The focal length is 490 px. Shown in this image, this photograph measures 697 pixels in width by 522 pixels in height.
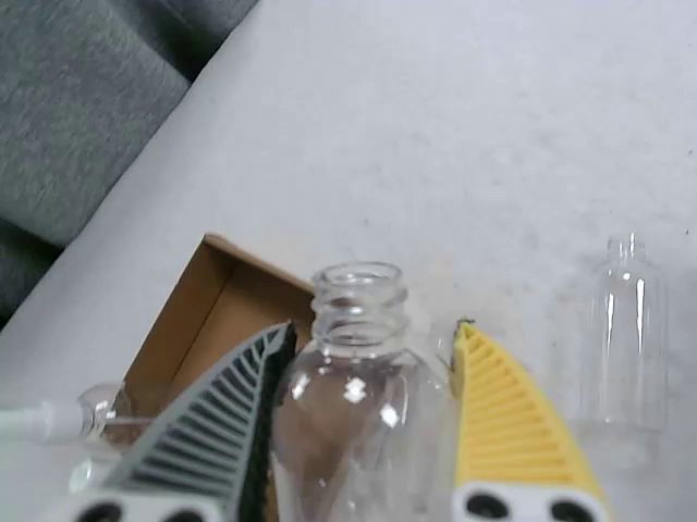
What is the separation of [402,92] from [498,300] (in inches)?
7.10

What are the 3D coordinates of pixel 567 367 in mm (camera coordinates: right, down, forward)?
(135, 65, 305)

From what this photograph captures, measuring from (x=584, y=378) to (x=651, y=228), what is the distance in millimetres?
105

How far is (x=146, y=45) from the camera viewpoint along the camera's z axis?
15.63 inches

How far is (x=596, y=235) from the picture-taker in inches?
12.68

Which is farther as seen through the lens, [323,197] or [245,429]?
[323,197]

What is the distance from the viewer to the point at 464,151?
0.361 meters

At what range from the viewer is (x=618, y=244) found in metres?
0.317

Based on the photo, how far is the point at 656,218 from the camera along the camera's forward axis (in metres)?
0.314

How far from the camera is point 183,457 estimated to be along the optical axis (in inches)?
3.36

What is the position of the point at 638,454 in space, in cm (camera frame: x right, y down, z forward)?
(16.6, 11.1, 28.2)

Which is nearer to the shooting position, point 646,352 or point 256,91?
point 646,352

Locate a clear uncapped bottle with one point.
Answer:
(354, 402)

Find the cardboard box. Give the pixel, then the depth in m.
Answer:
(214, 317), 0.363 m

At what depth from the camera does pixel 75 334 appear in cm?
39.5

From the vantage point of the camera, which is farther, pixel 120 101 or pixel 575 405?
pixel 120 101

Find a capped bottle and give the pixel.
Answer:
(77, 419)

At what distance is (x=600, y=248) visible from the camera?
1.048ft

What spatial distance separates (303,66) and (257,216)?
0.139 metres

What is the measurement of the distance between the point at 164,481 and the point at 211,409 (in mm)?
18
